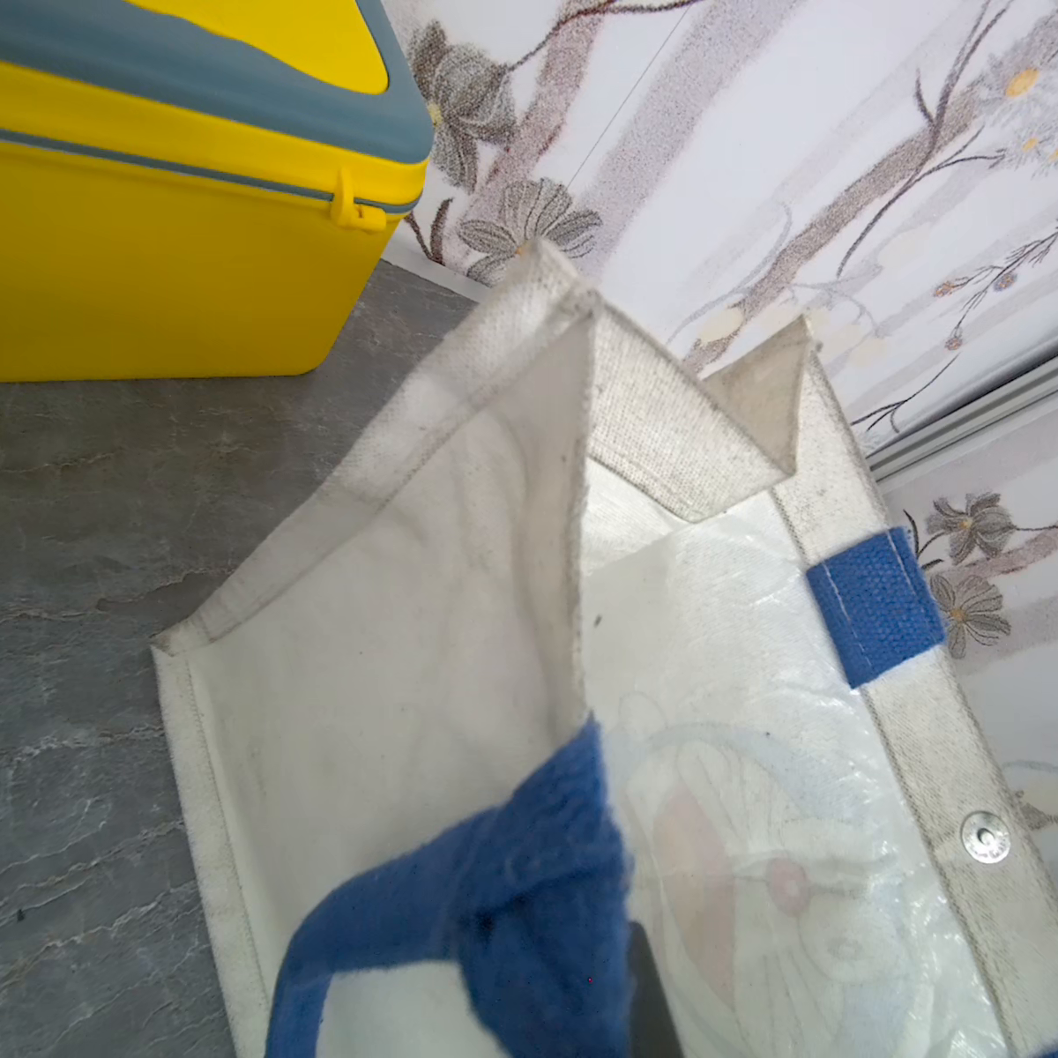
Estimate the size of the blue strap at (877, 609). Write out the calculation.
True size ~ 4.0 cm
Edge pixels: (853, 547), (899, 663)
Apparent size = sqrt((899 - 853)**2 + (663 - 547)**2) = 125 px
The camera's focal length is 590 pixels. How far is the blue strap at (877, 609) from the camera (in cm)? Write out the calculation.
Depth = focal length * true size / apparent size = 590 * 4.0 / 125 = 18.9 cm
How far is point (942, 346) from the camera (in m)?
0.65
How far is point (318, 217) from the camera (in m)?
0.21
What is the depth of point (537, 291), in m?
0.11
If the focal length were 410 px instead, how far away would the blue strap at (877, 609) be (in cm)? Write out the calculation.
Depth = focal length * true size / apparent size = 410 * 4.0 / 125 = 13.1 cm
